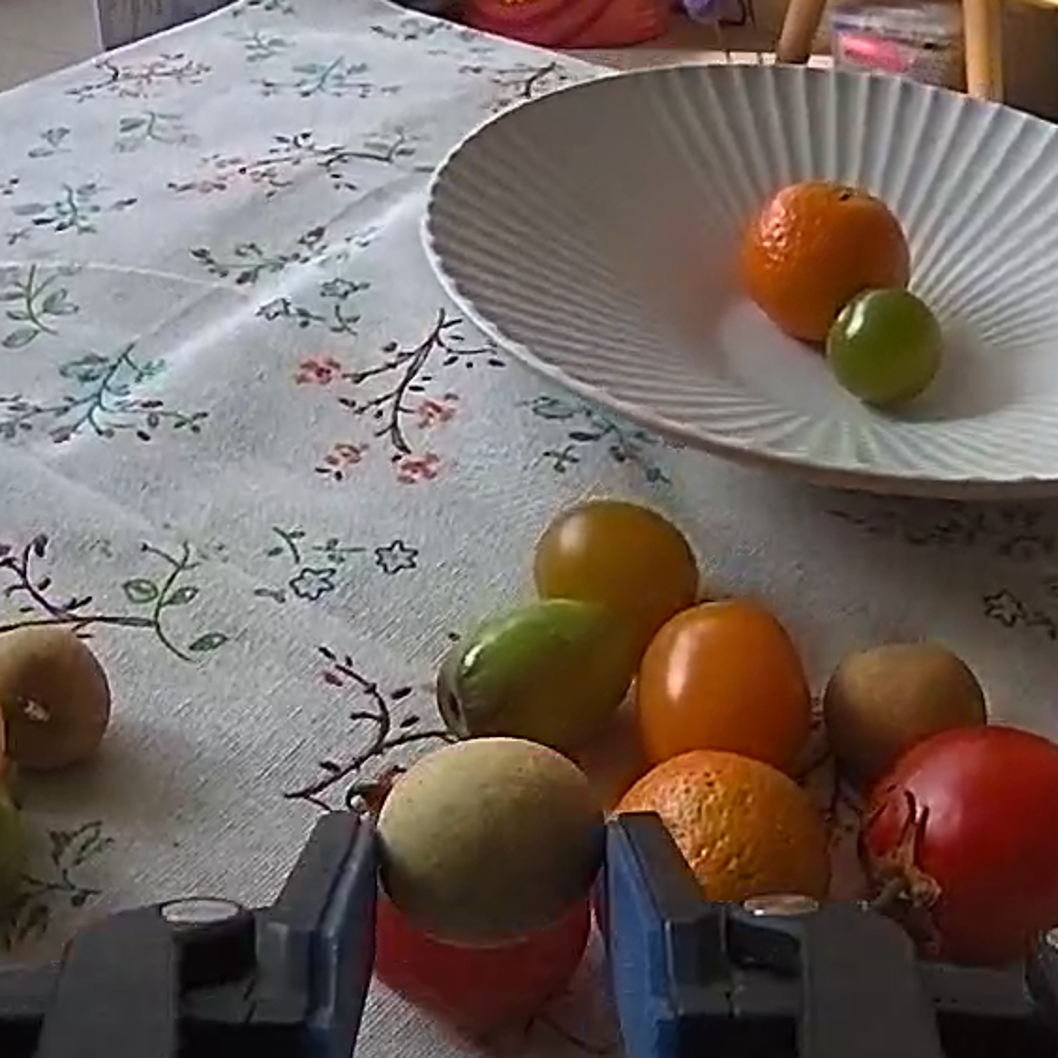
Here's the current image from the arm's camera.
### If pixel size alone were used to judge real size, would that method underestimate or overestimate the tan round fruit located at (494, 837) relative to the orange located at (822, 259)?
Overestimate.

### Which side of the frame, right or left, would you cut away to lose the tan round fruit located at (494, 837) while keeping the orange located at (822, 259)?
Left.

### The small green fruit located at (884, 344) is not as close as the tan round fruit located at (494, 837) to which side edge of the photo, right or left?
Left.

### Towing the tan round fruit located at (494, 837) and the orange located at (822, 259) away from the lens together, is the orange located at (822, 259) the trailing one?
No.

